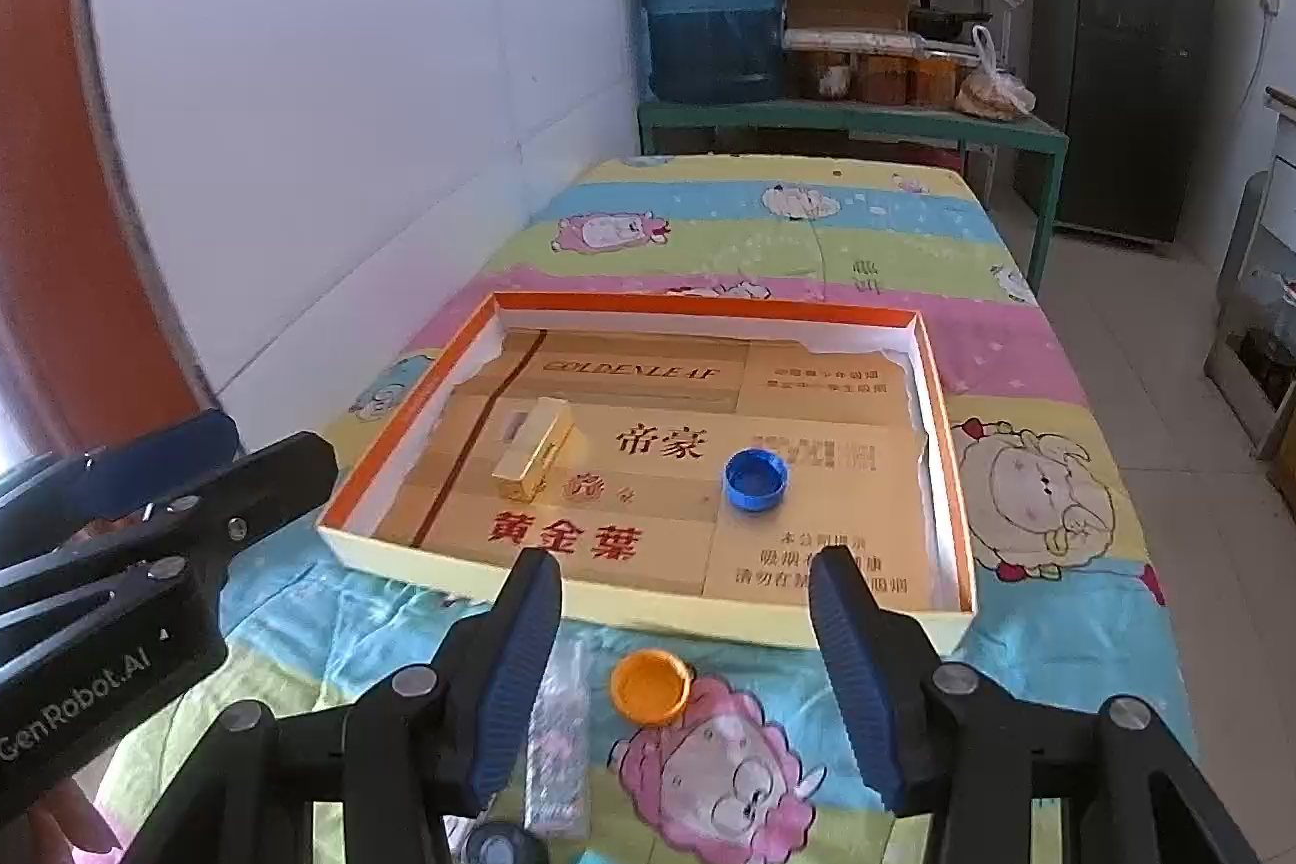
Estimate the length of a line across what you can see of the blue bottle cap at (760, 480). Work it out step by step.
Real span ≈ 3.1 cm
Endpoints: (724, 480), (786, 480)
Span in pixels = 786 − 724 = 62 px
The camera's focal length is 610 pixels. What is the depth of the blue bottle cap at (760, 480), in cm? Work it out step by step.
Depth = focal length × real span ÷ span in pixels = 610 × 3.1 ÷ 62 = 30.5 cm
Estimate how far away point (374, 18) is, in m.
0.349
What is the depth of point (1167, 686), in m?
0.193
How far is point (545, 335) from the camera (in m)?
0.437
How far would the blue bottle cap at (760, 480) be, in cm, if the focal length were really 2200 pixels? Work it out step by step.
Depth = focal length × real span ÷ span in pixels = 2200 × 3.1 ÷ 62 = 110.0 cm
